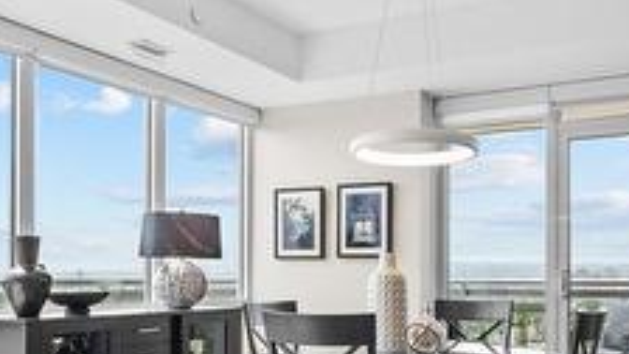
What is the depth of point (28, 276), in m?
3.320
